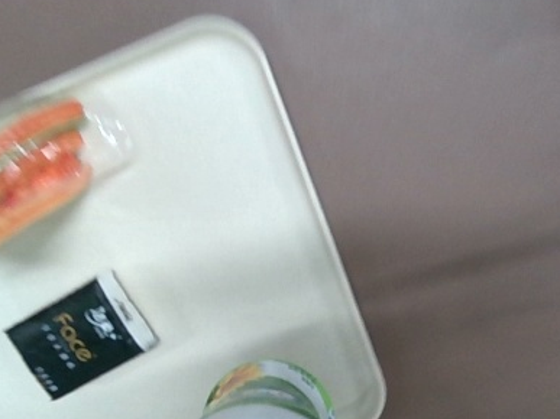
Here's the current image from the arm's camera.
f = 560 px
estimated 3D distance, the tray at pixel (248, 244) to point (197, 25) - 0.131 m
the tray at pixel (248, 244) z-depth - 0.343 m
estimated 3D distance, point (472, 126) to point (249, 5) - 0.144 m
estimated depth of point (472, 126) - 0.321 m
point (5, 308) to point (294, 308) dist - 0.191 m
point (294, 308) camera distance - 0.345 m
